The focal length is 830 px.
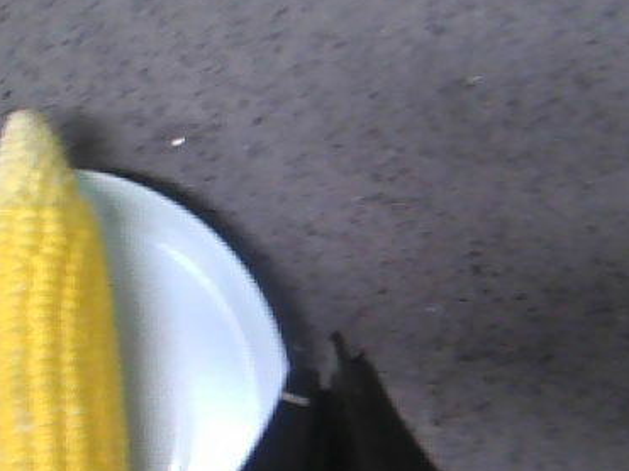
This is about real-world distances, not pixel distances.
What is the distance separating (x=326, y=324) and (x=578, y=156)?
11.2cm

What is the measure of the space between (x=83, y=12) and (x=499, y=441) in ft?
0.735

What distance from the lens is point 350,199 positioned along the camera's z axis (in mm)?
311

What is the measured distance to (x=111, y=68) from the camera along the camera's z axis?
32.1cm

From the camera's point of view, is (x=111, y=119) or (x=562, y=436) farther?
(x=111, y=119)

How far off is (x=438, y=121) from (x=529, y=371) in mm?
97

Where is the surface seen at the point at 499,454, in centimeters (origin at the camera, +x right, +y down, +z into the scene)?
(6.5, 7.7, 29.7)

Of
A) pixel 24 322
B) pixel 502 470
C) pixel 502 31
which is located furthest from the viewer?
pixel 502 31

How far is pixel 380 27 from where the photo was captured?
319 mm

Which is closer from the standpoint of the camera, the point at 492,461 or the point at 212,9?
the point at 492,461

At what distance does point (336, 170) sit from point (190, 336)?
0.081 meters

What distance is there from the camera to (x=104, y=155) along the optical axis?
12.47 inches

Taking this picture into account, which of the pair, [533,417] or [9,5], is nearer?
[533,417]

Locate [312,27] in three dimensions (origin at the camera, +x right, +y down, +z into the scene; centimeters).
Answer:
(-0.1, -8.0, 32.0)

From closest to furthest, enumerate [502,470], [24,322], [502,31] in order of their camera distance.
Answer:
[24,322], [502,470], [502,31]

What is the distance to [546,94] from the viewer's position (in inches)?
12.33

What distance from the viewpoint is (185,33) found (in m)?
0.322

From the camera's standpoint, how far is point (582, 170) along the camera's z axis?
309 mm

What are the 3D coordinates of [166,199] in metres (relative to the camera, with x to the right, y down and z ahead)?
(-0.052, -0.013, 0.292)

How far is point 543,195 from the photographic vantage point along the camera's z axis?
1.011 feet

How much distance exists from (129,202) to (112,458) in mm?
87

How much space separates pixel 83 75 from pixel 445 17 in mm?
141

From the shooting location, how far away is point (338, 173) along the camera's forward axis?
0.312 m
